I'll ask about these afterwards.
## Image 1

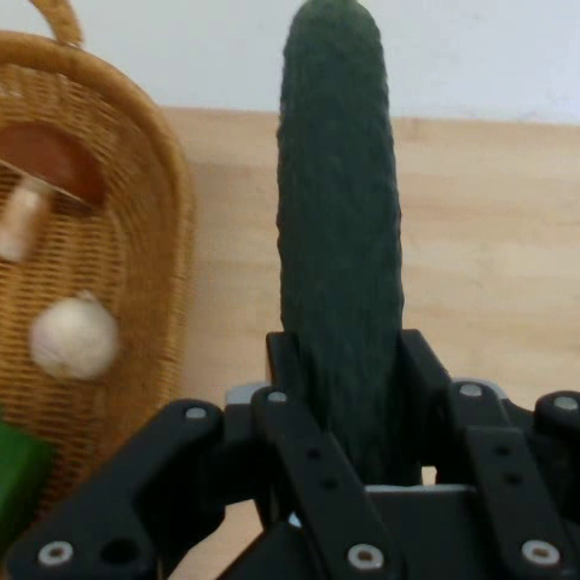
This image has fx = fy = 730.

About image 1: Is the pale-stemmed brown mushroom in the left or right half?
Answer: left
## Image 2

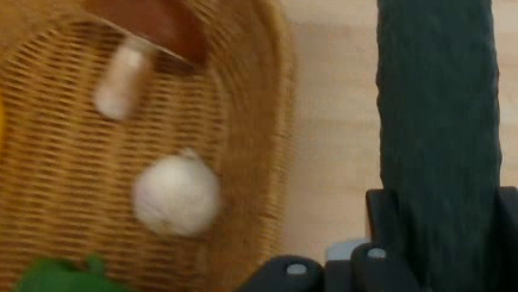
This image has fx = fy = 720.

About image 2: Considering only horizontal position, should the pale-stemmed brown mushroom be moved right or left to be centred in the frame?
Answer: right
